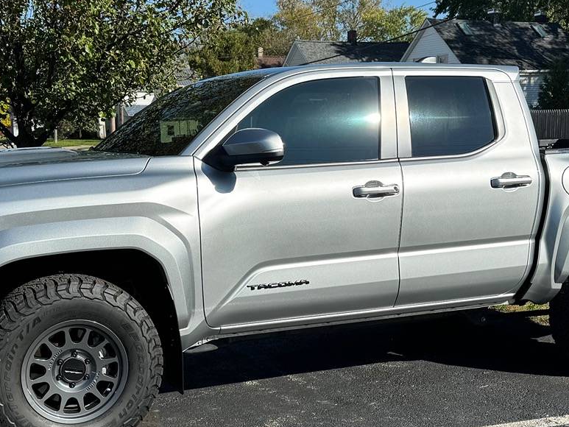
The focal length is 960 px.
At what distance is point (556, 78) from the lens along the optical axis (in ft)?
139

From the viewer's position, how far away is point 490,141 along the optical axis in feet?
18.5

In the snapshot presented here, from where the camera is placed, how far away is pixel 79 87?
7673 millimetres

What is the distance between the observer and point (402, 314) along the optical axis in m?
5.40

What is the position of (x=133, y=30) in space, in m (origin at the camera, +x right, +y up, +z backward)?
(-1.19, 1.44, -7.68)

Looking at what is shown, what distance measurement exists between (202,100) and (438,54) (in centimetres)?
4511

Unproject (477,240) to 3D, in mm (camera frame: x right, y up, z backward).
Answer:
(1105, -158, -5524)

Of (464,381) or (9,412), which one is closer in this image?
(9,412)

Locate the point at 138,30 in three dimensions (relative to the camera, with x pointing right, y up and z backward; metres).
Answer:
(-1.16, 1.44, -7.70)

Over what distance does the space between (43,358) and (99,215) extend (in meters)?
0.74

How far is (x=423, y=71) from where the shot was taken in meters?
5.57

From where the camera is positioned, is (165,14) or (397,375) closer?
(397,375)

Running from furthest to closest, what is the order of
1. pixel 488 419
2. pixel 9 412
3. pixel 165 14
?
pixel 165 14
pixel 488 419
pixel 9 412

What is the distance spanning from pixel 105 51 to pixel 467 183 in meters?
3.50

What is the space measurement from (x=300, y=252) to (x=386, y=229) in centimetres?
53

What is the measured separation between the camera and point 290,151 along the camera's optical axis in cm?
510

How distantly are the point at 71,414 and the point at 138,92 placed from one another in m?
4.38

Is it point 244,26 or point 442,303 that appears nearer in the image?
point 442,303

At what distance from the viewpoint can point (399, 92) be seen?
214 inches

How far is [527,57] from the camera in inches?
1933

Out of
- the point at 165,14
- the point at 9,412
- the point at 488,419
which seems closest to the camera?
the point at 9,412

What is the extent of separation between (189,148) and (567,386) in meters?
2.78

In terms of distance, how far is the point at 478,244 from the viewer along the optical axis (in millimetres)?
5538
